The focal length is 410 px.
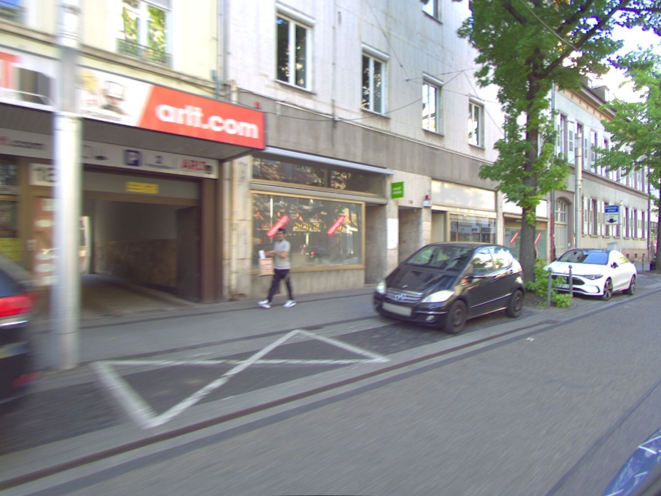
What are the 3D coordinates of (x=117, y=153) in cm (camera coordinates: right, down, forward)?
(-423, -180, 803)

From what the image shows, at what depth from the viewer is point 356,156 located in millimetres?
12662

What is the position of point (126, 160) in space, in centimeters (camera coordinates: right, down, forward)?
(-410, -169, 813)

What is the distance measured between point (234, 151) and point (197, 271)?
9.40 feet

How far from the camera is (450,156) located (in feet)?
52.9

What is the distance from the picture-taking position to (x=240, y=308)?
8.84 metres

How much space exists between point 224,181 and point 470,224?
556 inches

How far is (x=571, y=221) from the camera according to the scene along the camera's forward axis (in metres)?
25.9

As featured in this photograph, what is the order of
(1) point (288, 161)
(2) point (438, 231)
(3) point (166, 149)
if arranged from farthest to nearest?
(2) point (438, 231) → (1) point (288, 161) → (3) point (166, 149)

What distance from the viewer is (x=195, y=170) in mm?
9098

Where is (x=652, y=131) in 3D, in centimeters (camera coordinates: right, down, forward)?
(1828, -636, 2354)

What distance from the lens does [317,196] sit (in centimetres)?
1171

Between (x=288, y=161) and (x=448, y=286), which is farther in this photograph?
(x=288, y=161)

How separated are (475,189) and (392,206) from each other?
562 cm

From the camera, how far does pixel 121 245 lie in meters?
14.8

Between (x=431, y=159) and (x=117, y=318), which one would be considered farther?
(x=431, y=159)

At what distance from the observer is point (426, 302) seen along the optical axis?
7.36 meters

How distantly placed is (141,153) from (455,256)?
738 cm

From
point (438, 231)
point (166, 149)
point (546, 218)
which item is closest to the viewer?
point (166, 149)

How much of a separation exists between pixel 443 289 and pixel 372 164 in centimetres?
647

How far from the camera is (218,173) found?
944cm

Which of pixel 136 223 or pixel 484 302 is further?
pixel 136 223

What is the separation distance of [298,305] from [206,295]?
211 cm
